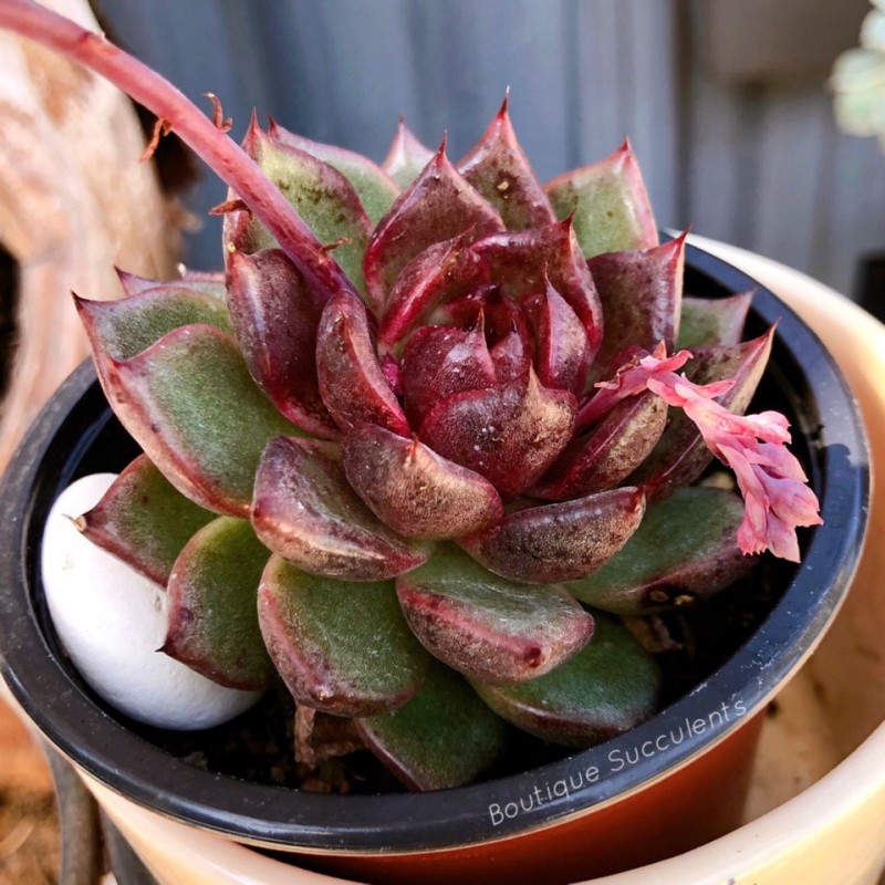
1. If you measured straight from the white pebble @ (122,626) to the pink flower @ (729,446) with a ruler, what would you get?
0.093 m.
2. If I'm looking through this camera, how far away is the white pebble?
0.214 m.
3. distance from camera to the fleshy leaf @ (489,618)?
0.186 m.
